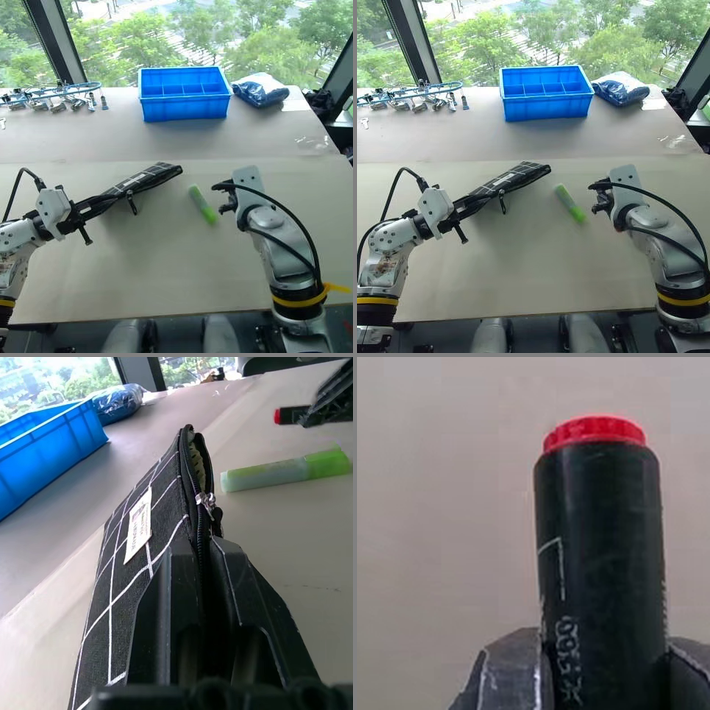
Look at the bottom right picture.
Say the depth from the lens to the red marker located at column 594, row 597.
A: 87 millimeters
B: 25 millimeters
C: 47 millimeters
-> A
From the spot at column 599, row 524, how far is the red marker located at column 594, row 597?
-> 10 millimeters.
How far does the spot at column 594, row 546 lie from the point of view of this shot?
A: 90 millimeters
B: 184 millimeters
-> A
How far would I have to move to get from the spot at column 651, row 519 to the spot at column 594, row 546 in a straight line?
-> 9 millimeters.
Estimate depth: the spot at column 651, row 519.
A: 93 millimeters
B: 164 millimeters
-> A
